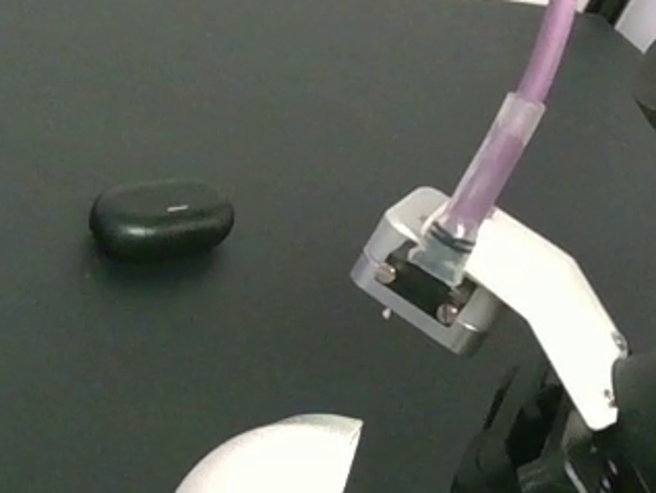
Is the distance from the camera to pixel (73, 67) greater than the distance to pixel (166, 442)? Answer yes or no. Yes.
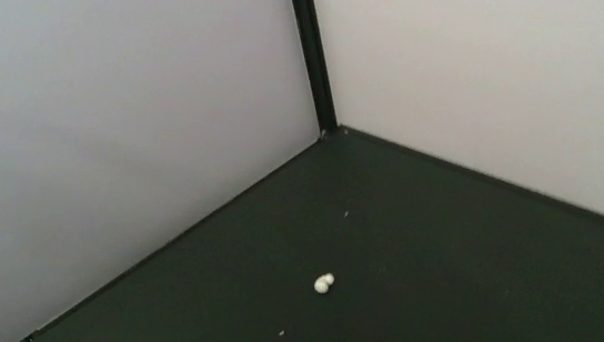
Is the distance from the camera to pixel (188, 151) greater than the distance to pixel (58, 32)? Answer yes or no. Yes.
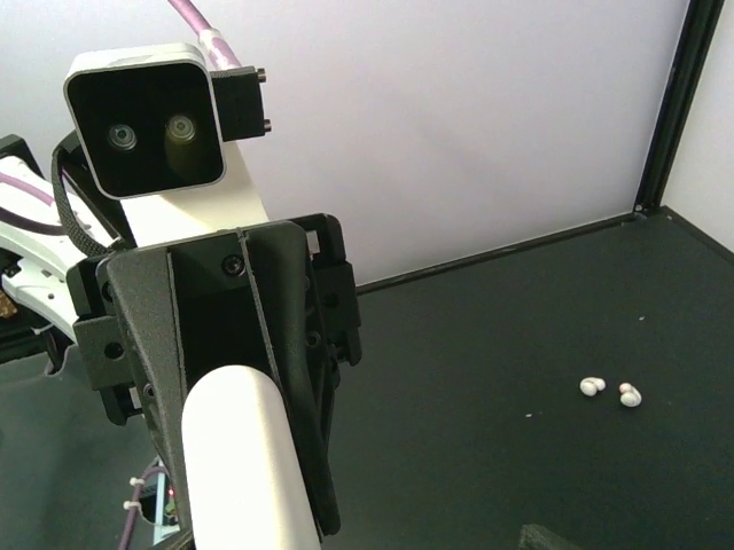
Is the distance from the camera to pixel (716, 375) greater than the distance to pixel (720, 167)? Answer yes or no. No.
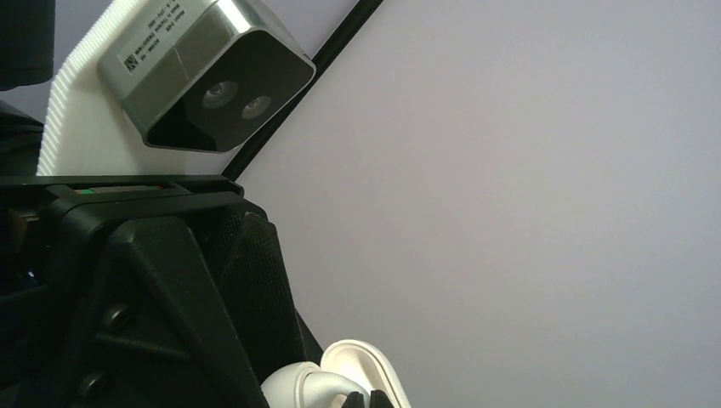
Is the distance from the camera to pixel (446, 266) greater than the distance to pixel (42, 325)? Answer yes or no. Yes.
